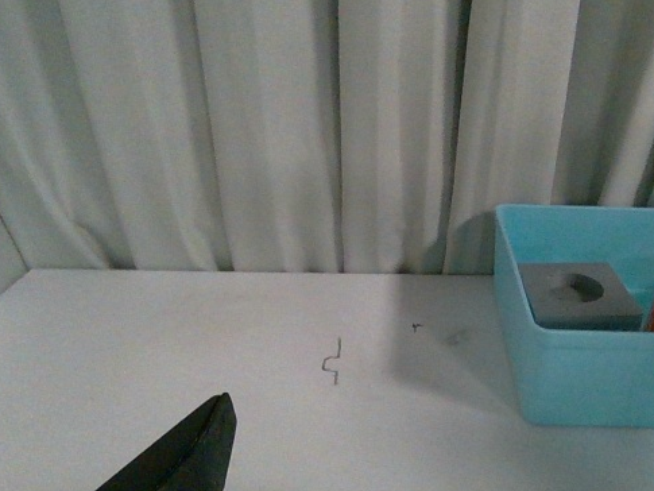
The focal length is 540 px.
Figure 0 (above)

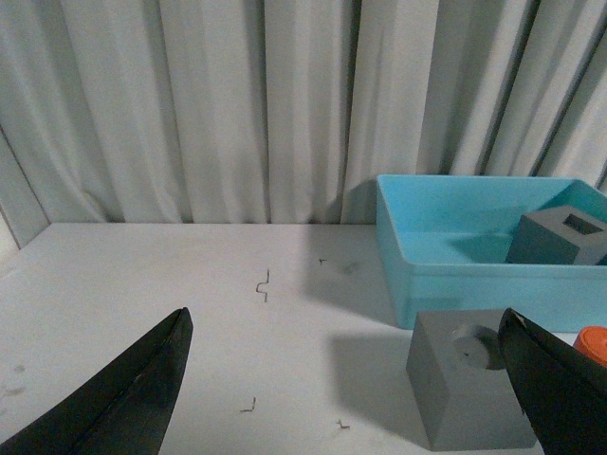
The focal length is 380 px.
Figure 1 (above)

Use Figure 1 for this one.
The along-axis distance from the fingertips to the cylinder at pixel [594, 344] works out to 15cm.
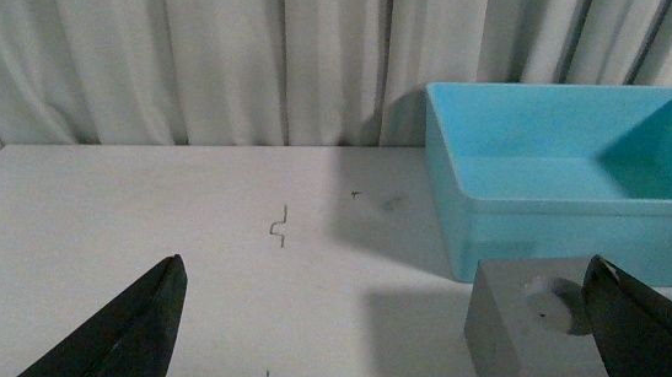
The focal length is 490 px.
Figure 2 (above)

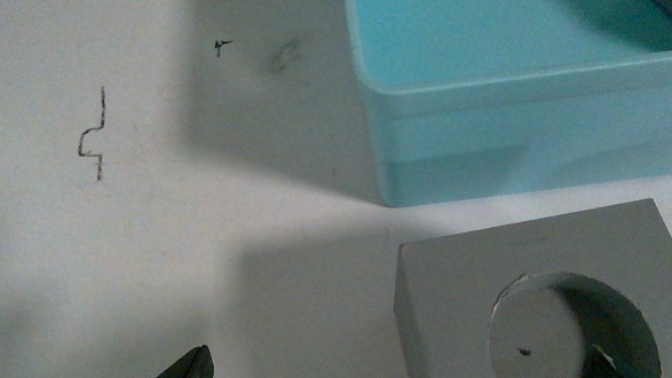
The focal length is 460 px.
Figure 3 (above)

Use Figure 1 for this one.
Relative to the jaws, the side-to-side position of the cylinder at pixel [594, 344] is 24cm right.
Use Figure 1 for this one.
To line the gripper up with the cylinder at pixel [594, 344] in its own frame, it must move 17cm down.
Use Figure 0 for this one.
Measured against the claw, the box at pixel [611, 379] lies right.
